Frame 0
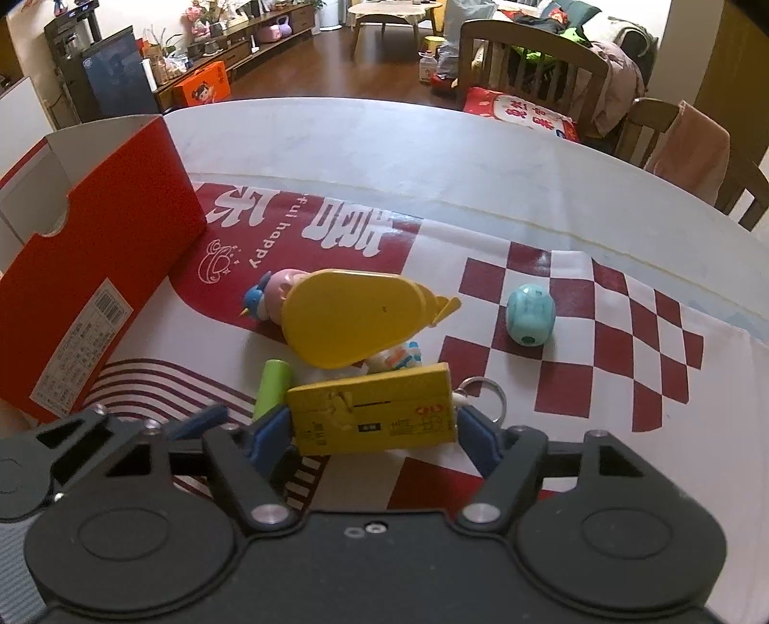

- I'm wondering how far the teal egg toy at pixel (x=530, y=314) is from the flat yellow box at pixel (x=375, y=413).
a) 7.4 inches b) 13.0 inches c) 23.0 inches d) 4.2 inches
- d
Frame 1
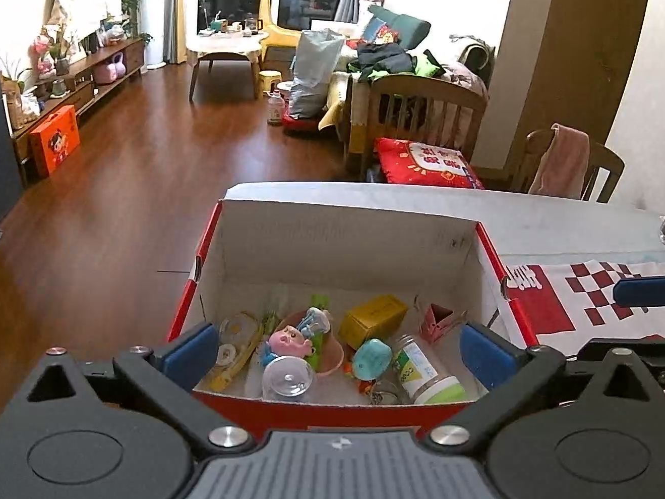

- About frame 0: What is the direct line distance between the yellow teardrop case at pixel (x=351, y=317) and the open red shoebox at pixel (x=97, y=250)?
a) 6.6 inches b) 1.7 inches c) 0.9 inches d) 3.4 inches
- a
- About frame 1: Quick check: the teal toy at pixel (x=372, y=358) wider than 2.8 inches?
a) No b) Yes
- a
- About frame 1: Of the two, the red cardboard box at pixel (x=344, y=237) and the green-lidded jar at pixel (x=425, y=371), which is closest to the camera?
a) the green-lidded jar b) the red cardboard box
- a
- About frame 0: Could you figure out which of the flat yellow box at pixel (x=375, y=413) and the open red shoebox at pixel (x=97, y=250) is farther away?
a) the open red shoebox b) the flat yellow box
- a
